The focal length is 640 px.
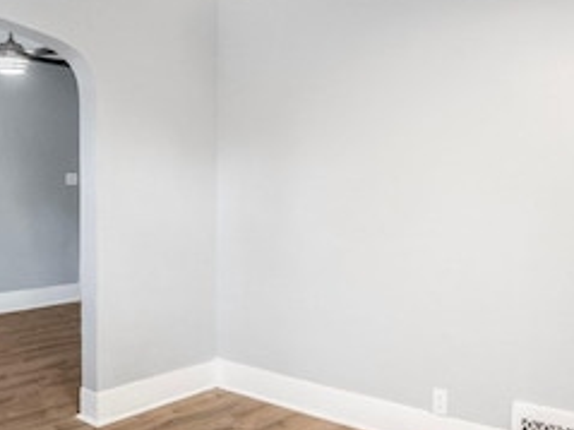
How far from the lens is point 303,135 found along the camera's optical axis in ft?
12.1

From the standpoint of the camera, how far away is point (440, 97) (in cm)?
308

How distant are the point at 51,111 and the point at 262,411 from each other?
466cm

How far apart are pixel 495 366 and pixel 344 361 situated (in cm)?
89

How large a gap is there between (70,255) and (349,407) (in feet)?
15.5

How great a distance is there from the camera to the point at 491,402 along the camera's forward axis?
2938mm

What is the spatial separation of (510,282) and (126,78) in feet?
7.70

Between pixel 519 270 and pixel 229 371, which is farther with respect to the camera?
pixel 229 371

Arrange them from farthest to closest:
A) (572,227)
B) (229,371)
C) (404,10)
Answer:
(229,371) → (404,10) → (572,227)

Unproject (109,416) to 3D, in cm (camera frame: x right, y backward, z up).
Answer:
(-96, -359, -111)

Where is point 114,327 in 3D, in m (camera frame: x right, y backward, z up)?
(-0.95, -3.63, -0.63)

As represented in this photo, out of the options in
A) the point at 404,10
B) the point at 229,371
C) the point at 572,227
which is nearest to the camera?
the point at 572,227

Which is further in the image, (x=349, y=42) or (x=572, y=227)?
(x=349, y=42)

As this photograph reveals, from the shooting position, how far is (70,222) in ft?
23.7

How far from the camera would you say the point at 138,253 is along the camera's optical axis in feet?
12.3

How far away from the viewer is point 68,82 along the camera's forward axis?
7090 mm

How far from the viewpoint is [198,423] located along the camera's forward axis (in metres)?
3.54

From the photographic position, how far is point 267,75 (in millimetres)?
3863

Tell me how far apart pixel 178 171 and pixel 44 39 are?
1041 millimetres

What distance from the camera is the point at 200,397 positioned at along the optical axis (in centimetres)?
397

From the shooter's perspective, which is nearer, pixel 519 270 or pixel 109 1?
pixel 519 270

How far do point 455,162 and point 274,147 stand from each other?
1205 millimetres

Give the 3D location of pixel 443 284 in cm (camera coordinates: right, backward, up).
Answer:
(78, -311, -34)
